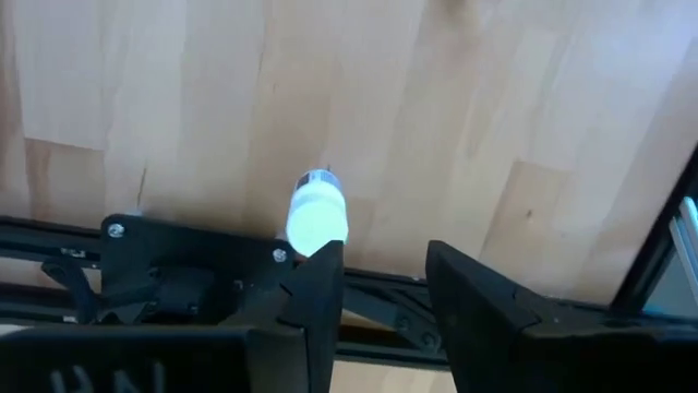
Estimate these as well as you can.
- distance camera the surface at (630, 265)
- 30.9 cm
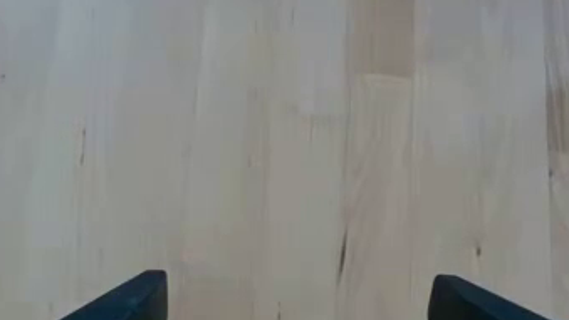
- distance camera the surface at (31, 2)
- 34.8 cm
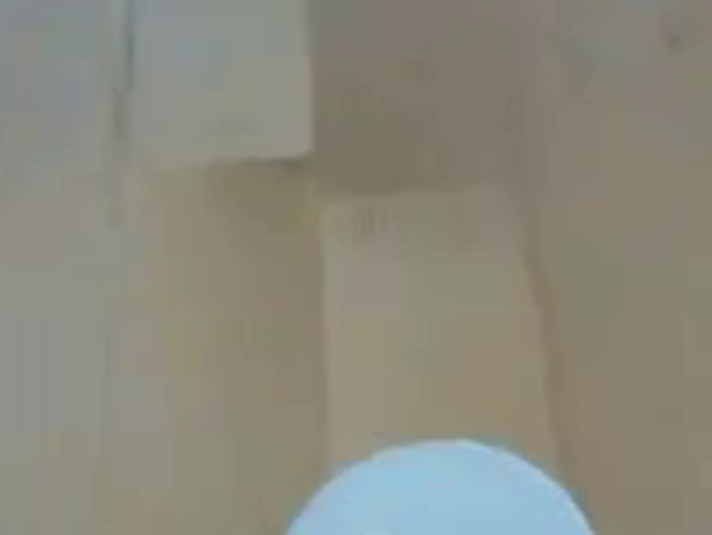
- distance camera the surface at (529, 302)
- 27.3 cm
